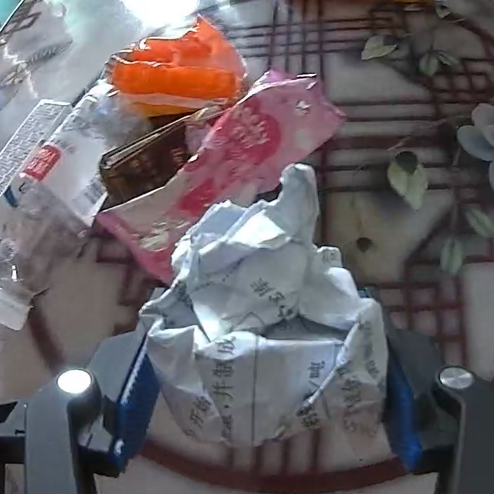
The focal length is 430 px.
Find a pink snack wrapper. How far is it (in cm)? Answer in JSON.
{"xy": [286, 117], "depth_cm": 25.5}
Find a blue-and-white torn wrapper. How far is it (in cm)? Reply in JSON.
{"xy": [262, 338], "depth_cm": 7.7}
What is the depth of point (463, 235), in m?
0.23
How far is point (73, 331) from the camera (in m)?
0.24
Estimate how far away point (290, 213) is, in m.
0.09
